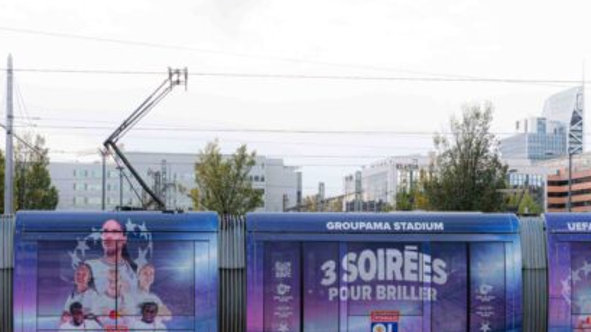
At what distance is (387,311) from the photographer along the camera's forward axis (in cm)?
1928

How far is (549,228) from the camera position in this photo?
65.5ft

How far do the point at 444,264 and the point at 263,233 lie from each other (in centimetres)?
381

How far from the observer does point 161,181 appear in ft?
235

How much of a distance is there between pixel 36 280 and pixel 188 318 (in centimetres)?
311

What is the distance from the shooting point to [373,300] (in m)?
19.2

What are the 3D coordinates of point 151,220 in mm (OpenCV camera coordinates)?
(-2956, 1113, 19269)

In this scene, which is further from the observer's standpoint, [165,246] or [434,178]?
[434,178]

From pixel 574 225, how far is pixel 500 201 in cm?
2059

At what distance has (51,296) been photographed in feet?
61.6

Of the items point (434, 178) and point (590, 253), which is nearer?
point (590, 253)

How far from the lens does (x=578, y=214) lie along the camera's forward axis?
66.2 feet

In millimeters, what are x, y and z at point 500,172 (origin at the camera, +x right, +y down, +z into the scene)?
(8780, 285, 40243)

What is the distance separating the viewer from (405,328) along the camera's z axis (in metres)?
19.3

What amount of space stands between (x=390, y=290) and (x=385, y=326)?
29.8 inches

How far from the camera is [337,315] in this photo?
1918 centimetres

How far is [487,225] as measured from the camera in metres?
19.7

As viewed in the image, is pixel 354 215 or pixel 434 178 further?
pixel 434 178

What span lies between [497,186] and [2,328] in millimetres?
25385

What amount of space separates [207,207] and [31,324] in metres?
32.2

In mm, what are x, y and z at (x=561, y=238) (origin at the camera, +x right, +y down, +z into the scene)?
(5635, 1547, 19832)
